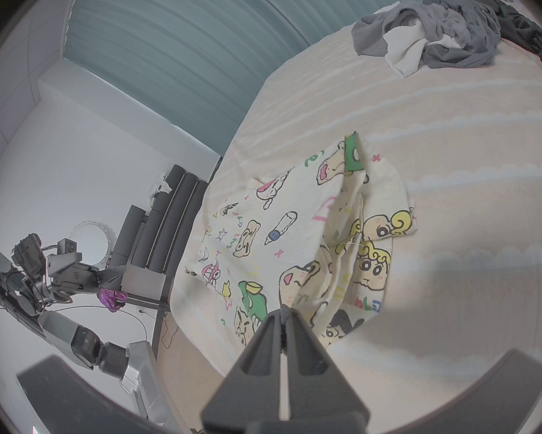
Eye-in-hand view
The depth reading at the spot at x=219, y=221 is 27 centimetres.
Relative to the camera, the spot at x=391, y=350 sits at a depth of 8 centimetres.
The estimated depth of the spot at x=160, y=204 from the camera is 163 centimetres.
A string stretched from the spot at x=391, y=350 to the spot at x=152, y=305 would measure 224 centimetres.
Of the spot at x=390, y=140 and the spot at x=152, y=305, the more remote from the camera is the spot at x=152, y=305.
